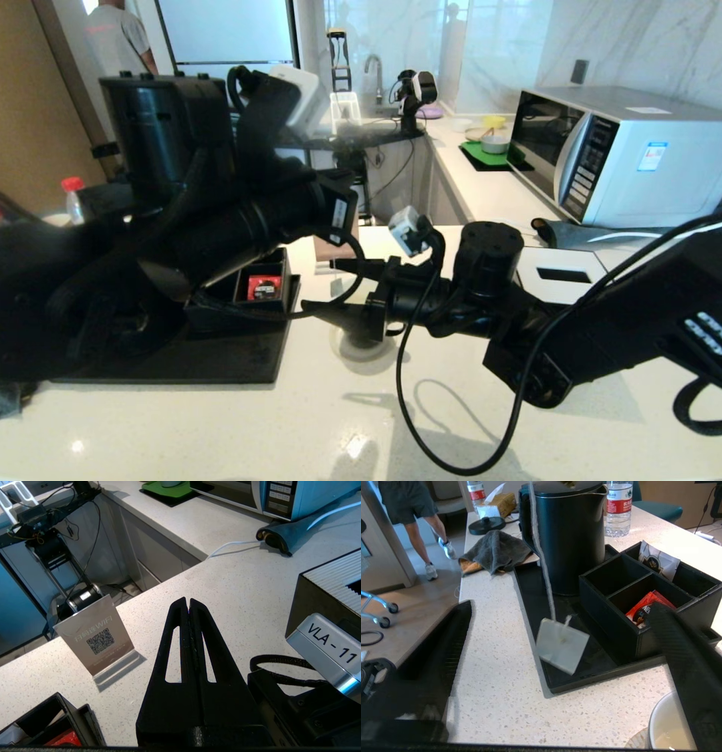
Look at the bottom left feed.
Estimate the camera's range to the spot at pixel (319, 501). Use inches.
~26.9 in
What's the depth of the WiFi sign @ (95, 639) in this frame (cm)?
~42.5 cm
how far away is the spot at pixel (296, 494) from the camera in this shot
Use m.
~0.615 m
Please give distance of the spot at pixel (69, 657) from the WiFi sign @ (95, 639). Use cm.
~14.0 cm
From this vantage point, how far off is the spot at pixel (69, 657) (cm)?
~51.9 cm
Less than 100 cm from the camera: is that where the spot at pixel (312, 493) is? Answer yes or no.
yes
